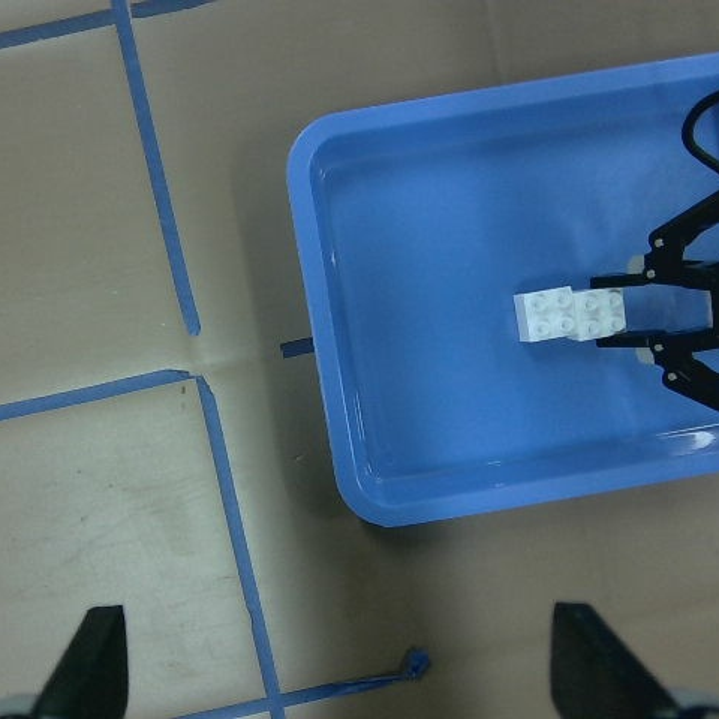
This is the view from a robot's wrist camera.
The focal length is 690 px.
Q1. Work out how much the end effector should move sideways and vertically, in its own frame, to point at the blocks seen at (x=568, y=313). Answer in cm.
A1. right 17; up 6

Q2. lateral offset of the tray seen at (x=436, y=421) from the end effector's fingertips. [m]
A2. right 0.09

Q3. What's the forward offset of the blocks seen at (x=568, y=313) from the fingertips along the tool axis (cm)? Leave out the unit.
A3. 30

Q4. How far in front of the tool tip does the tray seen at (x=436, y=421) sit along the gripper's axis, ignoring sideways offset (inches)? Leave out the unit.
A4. 12

